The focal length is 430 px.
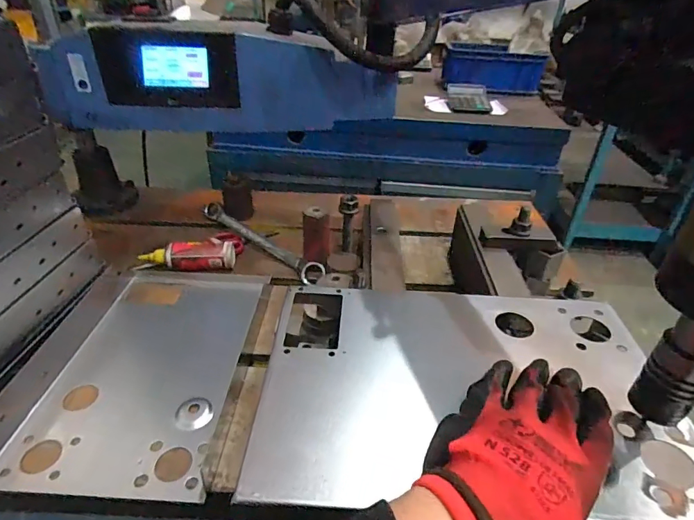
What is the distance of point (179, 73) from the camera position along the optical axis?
0.66 m

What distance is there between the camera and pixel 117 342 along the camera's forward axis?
1.674ft

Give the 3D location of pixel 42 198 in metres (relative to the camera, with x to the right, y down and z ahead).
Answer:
(-0.322, -0.065, 0.453)

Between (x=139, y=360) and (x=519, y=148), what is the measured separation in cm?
109.2

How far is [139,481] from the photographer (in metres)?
0.38

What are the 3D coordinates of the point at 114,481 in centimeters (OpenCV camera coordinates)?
(-20.0, 19.1, 36.8)

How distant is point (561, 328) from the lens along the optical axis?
373 millimetres

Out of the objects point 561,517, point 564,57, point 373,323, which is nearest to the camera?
point 561,517

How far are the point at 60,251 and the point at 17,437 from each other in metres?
0.19

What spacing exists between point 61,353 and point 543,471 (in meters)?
0.49

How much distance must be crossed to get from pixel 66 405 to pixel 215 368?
149 millimetres

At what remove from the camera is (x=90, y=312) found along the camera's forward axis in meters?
0.52

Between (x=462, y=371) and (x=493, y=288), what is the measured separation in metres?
0.19

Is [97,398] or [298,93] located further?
[298,93]

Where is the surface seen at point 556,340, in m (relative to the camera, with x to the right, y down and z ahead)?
(0.178, 0.068, 0.364)

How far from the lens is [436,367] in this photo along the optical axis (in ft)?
1.12

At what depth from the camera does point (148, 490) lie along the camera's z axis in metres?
0.37

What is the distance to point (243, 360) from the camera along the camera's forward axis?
1.461ft

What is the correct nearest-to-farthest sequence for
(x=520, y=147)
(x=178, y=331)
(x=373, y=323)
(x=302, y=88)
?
(x=373, y=323)
(x=178, y=331)
(x=302, y=88)
(x=520, y=147)

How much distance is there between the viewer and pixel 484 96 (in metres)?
1.25

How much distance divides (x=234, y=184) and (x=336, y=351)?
0.51 m

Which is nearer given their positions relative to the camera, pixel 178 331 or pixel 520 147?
pixel 178 331

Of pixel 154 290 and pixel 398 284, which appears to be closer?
pixel 398 284
